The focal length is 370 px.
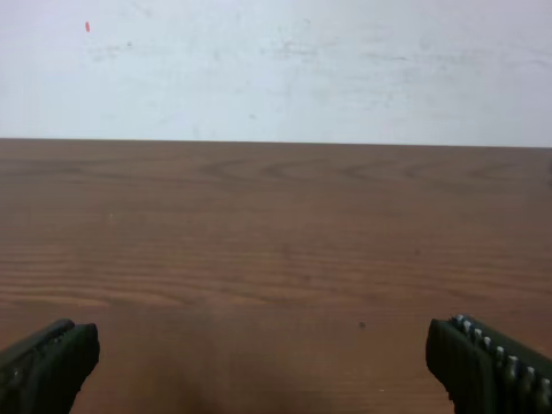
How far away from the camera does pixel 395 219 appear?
17.41 inches

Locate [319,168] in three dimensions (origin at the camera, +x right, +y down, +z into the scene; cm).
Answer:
(6.2, -5.5, 53.9)

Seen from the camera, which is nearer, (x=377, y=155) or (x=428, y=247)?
(x=428, y=247)

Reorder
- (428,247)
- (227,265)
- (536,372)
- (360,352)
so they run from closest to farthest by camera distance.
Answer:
(536,372), (360,352), (227,265), (428,247)

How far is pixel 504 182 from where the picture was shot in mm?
541

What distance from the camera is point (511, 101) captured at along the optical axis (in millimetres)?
610

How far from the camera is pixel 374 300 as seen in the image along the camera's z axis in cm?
33.1

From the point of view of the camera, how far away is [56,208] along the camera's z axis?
0.416 meters

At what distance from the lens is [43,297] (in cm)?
30.9

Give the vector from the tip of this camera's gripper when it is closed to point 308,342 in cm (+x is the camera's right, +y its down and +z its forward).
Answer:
(2.8, 7.1, 19.5)

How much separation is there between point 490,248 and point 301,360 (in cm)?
25.7

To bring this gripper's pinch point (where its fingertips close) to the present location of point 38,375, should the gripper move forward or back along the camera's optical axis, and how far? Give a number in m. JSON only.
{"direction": "back", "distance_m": 0.026}

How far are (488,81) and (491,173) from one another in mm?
149

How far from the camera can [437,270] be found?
370 mm

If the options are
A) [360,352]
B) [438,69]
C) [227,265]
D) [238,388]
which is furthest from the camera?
[438,69]

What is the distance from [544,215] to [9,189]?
660mm

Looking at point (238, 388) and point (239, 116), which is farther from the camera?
point (239, 116)

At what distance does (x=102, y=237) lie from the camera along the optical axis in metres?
0.378

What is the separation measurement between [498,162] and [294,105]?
0.335 meters

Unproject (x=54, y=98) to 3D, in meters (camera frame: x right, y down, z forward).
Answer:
(-0.320, -0.157, 0.528)

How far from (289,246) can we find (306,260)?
26 mm

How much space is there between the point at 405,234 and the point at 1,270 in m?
0.404

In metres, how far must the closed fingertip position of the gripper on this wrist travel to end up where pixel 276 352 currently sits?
0.200

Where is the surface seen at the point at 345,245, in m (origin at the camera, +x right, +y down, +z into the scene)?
(0.073, 0.040, 0.394)

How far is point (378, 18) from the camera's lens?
522 mm

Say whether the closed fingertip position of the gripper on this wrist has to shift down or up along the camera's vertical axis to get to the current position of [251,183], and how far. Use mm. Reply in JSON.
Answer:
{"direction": "up", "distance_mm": 65}

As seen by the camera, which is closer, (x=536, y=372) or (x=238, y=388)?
(x=536, y=372)
